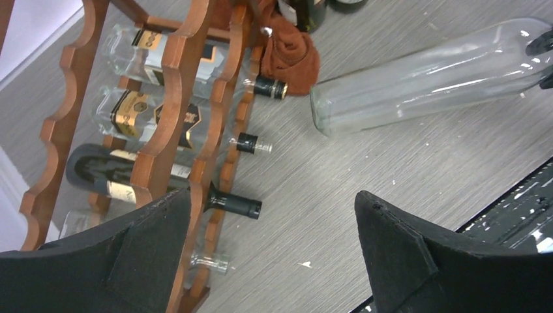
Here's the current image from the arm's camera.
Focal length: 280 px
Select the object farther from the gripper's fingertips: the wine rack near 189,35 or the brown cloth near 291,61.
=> the brown cloth
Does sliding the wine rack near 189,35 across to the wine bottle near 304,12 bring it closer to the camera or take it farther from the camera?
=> farther
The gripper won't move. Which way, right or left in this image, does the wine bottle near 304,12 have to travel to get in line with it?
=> left
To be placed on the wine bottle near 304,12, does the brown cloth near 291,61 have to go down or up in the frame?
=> up
